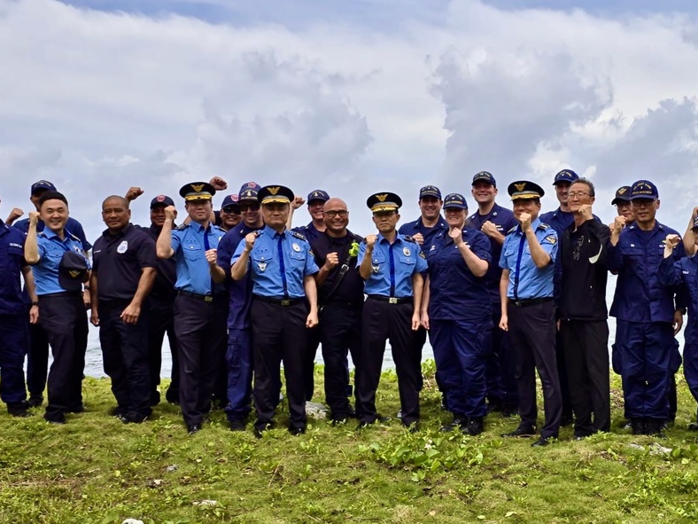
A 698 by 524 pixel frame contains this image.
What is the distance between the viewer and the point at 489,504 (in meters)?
5.11

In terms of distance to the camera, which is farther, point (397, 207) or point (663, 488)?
point (397, 207)

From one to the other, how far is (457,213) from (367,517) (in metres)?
3.07

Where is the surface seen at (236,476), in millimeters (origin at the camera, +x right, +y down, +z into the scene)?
(-912, 1745, 5792)

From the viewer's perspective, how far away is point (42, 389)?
8.37m

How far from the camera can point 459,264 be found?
271 inches

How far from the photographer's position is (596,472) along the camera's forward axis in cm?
562

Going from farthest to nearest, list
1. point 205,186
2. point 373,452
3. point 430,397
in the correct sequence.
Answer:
point 430,397, point 205,186, point 373,452

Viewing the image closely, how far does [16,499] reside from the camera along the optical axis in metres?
5.15

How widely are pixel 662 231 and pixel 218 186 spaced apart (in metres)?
4.95

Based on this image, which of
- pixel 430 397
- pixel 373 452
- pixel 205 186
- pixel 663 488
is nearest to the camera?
pixel 663 488

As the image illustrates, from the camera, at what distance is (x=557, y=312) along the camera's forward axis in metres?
6.75

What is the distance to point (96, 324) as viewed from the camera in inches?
296

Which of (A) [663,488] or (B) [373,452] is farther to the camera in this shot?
(B) [373,452]

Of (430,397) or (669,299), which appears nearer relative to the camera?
(669,299)

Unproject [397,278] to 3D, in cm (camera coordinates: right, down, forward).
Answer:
(47, 17, 697)

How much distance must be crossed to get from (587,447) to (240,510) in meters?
3.00

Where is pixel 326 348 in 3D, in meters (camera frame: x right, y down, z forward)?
(-0.23, 0.89, 7.31)

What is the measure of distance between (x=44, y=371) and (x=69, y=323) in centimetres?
132

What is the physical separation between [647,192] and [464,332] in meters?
2.14

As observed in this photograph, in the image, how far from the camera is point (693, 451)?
5932 mm

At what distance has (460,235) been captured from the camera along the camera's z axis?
656cm

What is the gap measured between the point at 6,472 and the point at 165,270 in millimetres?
2543
